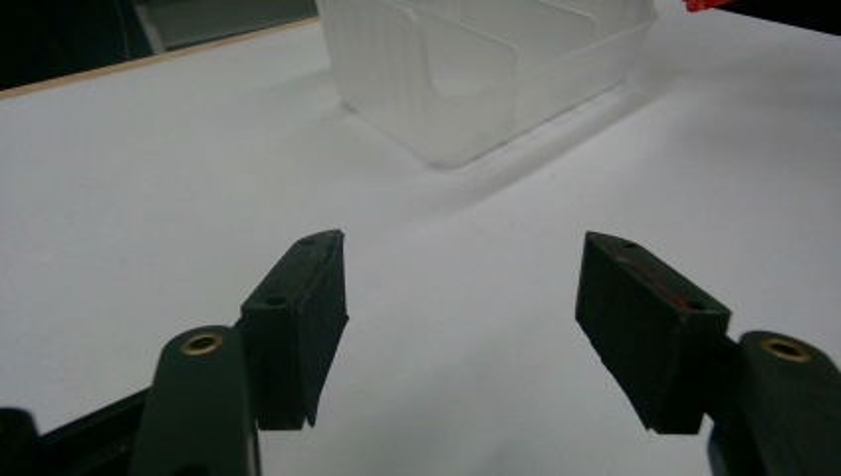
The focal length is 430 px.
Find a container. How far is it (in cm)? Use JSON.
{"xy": [459, 72], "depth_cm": 28.6}
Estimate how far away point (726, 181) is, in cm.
26.4
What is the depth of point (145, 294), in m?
0.201
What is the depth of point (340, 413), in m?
0.162
